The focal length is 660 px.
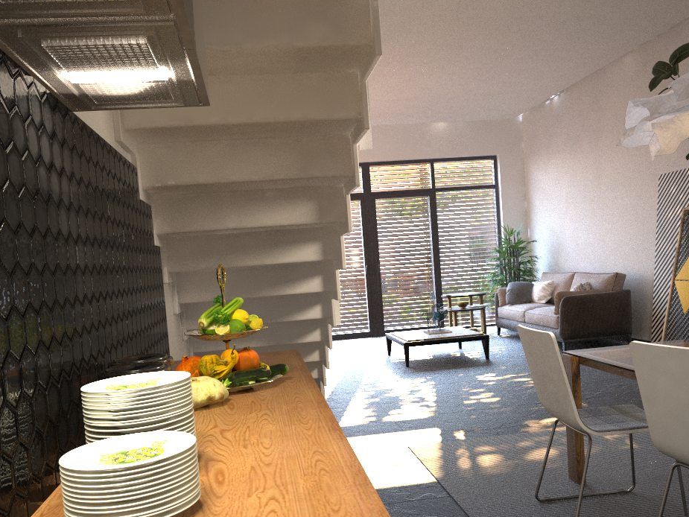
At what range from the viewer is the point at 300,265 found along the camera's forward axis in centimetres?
361

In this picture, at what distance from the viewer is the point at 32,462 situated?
1.15 meters

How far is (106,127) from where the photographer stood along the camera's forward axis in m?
2.18

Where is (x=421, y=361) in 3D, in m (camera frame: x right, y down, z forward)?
(0.94, 1.27, 8.05)

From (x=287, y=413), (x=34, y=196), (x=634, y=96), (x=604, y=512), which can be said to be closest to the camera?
(x=34, y=196)

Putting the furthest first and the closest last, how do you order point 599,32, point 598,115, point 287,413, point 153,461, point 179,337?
point 598,115, point 599,32, point 179,337, point 287,413, point 153,461

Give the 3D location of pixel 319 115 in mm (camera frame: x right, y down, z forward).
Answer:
(-93, -520, 2458)

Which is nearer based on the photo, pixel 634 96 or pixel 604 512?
pixel 604 512

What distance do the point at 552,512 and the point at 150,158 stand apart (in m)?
2.45

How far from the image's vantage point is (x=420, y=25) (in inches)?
248

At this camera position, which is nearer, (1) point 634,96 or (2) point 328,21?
(2) point 328,21

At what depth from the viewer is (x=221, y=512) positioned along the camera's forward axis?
107 centimetres

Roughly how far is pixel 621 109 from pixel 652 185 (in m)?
1.16

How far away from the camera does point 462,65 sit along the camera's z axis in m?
7.71

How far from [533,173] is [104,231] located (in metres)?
9.94

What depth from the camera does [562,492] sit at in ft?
11.0

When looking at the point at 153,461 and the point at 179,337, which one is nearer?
the point at 153,461

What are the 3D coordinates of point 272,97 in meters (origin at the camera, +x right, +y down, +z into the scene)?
(-0.26, -0.58, 2.44)

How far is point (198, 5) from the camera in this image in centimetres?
156

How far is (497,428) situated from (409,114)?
632 cm

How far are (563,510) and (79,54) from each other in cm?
291

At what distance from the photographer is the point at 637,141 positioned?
3.08 m

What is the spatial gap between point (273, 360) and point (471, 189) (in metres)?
9.03
